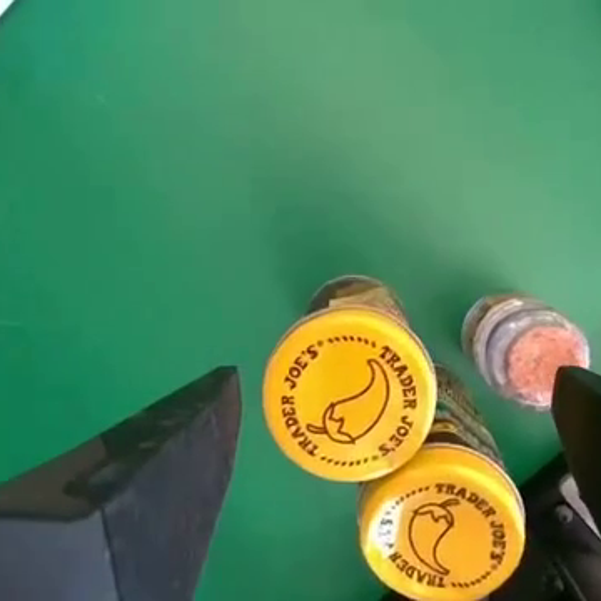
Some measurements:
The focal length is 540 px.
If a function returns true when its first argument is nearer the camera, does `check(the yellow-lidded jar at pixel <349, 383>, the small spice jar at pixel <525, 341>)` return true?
yes
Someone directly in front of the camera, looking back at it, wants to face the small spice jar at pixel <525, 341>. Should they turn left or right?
left
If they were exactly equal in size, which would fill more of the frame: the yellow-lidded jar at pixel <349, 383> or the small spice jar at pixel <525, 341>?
the yellow-lidded jar
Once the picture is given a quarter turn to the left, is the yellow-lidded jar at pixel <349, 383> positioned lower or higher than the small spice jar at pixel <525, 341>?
lower
